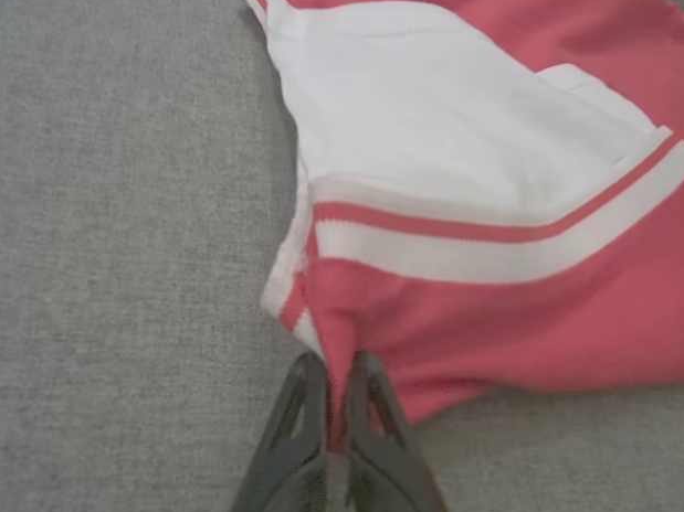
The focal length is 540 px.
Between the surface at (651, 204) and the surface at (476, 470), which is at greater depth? surface at (651, 204)
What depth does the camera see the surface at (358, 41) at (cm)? 18.4
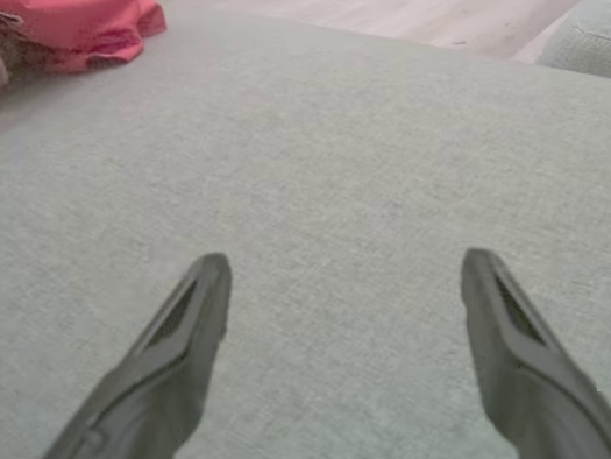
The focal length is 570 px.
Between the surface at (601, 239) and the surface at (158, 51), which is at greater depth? surface at (158, 51)
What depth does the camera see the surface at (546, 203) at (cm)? 23.9
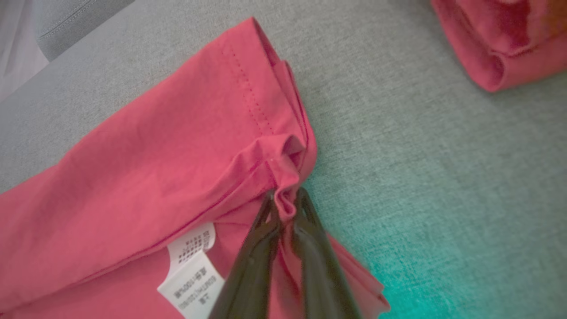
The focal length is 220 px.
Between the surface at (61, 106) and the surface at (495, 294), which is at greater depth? surface at (61, 106)
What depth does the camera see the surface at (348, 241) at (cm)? 9.2
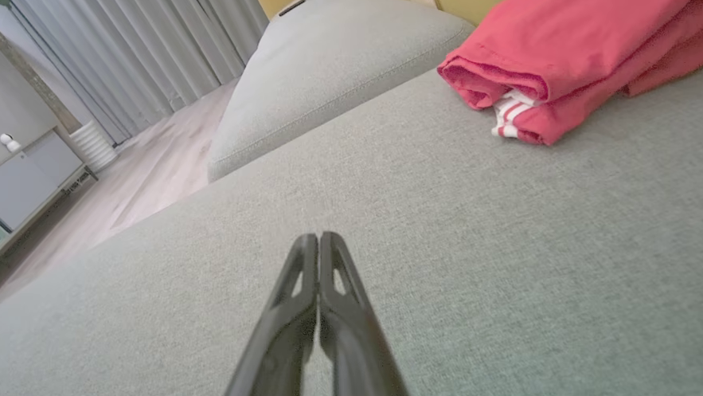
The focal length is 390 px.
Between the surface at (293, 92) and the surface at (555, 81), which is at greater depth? surface at (293, 92)
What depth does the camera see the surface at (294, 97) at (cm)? 71.3
